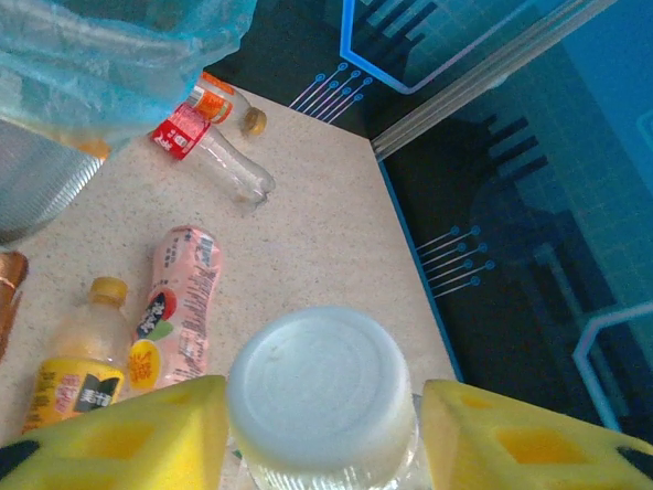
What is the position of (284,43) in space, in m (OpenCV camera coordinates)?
(-0.066, -0.311, 0.658)

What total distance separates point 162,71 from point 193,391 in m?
0.178

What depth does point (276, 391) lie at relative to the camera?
0.078 m

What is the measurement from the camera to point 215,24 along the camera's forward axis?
0.827 feet

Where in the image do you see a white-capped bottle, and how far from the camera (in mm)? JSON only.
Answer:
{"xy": [320, 381], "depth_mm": 77}

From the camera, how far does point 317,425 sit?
0.241 ft

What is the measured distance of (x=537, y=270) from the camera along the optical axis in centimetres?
77.8

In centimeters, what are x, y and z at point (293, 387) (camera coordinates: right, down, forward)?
(-0.6, 2.6, 7.8)

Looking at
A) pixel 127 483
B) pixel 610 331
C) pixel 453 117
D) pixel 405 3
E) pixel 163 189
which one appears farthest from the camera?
pixel 453 117

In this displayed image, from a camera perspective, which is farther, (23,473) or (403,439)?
(403,439)

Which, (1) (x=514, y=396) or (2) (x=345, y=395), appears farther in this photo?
(1) (x=514, y=396)

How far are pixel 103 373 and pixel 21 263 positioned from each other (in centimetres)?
10.5

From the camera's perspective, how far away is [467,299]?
0.861 m

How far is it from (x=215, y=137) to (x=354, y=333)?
0.497 metres

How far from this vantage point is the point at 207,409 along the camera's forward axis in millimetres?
79

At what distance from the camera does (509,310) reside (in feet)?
2.641

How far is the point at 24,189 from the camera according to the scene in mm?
274

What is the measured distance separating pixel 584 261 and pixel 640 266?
77 millimetres
